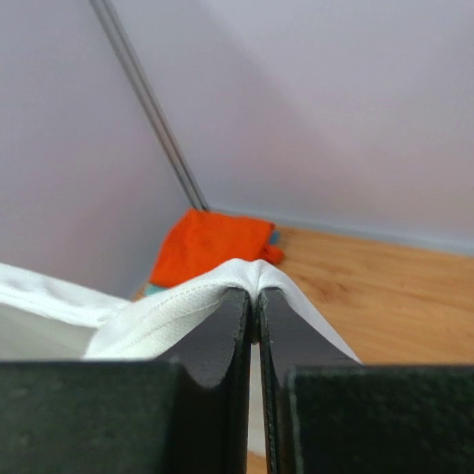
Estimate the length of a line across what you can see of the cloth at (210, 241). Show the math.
Actual size ≈ 25.1 cm
Endpoints: (159, 253), (274, 227)
Apparent size = √((274 − 159)² + (253 − 227)²) = 118 px
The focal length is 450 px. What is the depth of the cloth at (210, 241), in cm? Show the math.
Depth = focal length × actual size ÷ apparent size = 450 × 25.1 ÷ 118 = 95.7 cm
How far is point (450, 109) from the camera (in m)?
0.67
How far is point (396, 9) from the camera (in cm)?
61.4
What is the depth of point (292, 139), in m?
0.88
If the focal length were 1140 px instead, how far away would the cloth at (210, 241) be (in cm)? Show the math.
Depth = focal length × actual size ÷ apparent size = 1140 × 25.1 ÷ 118 = 242.5 cm
